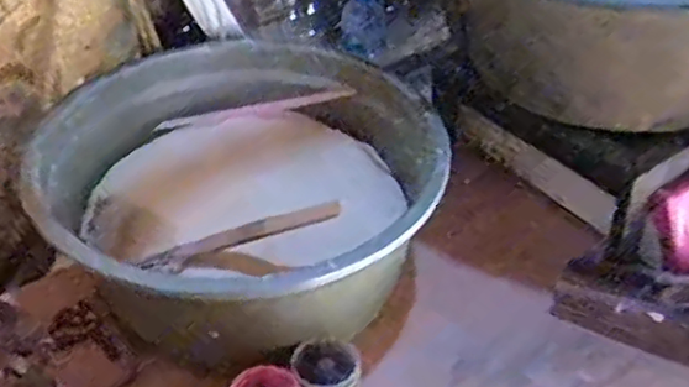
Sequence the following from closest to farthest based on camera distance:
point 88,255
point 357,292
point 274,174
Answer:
point 88,255
point 357,292
point 274,174

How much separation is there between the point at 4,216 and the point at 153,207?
0.169 metres

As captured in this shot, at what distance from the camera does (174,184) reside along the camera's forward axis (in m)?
0.944

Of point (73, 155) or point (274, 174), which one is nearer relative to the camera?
point (73, 155)

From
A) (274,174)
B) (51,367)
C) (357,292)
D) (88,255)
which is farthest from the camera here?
(274,174)

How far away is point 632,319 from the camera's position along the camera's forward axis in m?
0.787

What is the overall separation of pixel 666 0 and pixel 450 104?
0.334 meters

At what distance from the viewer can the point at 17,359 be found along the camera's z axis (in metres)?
0.729

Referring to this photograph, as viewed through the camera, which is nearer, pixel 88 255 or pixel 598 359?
pixel 88 255

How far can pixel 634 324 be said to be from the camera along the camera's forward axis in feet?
2.580

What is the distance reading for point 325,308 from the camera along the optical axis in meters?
0.825

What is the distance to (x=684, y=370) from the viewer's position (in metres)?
0.774

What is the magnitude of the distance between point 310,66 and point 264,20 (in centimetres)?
22.8

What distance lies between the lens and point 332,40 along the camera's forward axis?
4.002 feet

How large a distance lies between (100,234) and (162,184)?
106 mm

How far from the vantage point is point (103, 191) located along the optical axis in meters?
0.879

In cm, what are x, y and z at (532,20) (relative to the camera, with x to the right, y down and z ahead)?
(17.8, -16.4, 75.2)

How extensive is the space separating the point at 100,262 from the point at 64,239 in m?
0.041

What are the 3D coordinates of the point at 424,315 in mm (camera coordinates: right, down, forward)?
(83, 127, 809)

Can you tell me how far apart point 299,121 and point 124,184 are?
0.224 meters

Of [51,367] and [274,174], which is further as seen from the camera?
[274,174]

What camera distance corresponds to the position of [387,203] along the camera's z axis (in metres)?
0.861

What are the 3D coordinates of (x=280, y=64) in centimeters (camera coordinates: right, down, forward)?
(-7.8, -15.7, 95.5)
